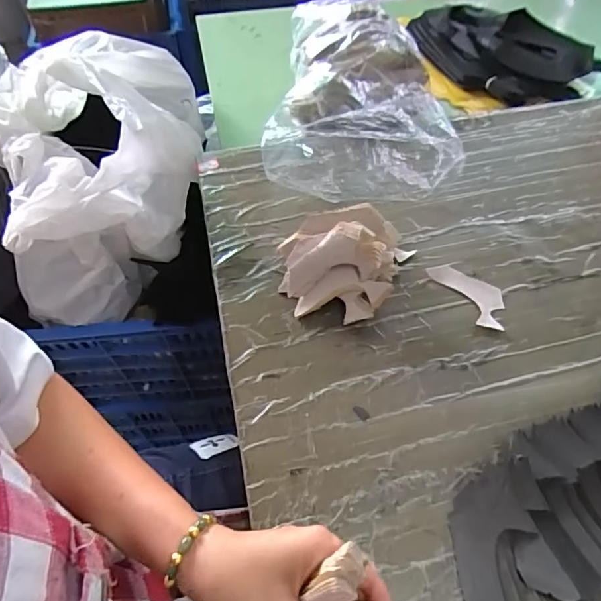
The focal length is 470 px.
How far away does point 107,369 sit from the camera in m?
0.818

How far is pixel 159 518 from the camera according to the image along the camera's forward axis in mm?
313

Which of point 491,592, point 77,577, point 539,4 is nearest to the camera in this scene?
point 77,577

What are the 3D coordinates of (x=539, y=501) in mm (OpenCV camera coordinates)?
(190, 159, 375)

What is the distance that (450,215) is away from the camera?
0.563 metres

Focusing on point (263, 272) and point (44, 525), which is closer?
point (44, 525)

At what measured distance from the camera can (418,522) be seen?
1.260ft

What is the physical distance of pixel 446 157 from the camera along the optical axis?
0.584m

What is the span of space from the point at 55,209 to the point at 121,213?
0.063m

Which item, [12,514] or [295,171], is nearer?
[12,514]

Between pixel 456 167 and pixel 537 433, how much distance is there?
1.124ft

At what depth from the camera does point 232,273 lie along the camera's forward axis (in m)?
0.517

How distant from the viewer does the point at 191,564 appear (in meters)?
0.294

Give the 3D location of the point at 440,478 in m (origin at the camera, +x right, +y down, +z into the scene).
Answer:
(0.119, 0.150, 0.403)

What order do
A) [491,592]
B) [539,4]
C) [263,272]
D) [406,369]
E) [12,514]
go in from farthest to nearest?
[539,4]
[263,272]
[406,369]
[491,592]
[12,514]

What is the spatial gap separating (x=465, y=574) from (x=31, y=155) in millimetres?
595

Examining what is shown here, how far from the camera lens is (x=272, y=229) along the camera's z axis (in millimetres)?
550

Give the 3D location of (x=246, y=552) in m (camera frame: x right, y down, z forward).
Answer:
(-0.033, 0.156, 0.301)

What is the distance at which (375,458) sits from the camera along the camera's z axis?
41.1 cm

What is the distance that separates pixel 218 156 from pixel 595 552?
0.567m

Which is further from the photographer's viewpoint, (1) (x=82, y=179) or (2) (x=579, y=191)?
(2) (x=579, y=191)

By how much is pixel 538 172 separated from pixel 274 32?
0.554 metres

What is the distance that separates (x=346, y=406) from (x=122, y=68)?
51.3 cm
